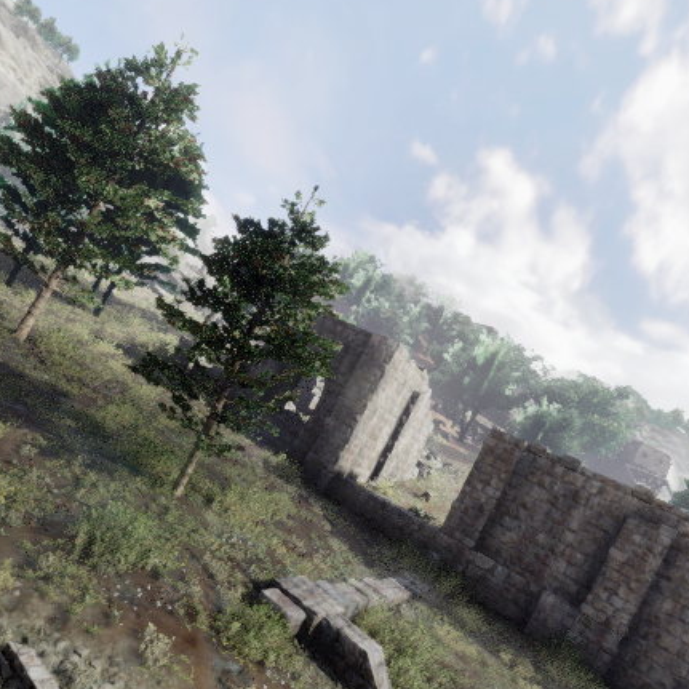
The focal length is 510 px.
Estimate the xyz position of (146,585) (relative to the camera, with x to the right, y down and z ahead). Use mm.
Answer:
(-3371, 4125, 8049)

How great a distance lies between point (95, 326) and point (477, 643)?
73.0 ft

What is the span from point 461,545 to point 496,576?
1520 mm

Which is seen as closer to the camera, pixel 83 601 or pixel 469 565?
pixel 83 601

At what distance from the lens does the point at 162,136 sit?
18.0 meters

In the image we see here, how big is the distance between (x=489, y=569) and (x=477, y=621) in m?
2.56

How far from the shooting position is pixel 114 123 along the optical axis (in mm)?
17197

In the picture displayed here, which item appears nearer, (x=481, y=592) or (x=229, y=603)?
(x=229, y=603)

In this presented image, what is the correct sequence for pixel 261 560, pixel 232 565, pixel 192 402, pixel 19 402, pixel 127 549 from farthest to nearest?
pixel 192 402, pixel 19 402, pixel 261 560, pixel 232 565, pixel 127 549

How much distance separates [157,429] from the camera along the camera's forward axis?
51.7 ft

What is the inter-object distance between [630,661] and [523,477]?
6.29m

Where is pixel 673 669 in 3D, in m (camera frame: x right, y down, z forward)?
(9.68, 9.61, 14.45)

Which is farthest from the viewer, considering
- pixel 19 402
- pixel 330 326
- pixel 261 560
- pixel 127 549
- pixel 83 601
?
pixel 330 326

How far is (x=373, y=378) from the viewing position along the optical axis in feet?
69.1

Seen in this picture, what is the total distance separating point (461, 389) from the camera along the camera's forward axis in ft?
200

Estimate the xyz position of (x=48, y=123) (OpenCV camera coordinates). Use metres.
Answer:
(-13.69, -9.95, 24.43)

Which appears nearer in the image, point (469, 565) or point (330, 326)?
point (469, 565)

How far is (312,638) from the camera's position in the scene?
9.52 meters

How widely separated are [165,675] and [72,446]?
6973 mm

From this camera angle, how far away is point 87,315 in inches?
1076

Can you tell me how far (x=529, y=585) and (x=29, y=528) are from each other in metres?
15.4

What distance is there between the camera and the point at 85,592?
7093mm

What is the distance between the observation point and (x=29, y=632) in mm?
5998
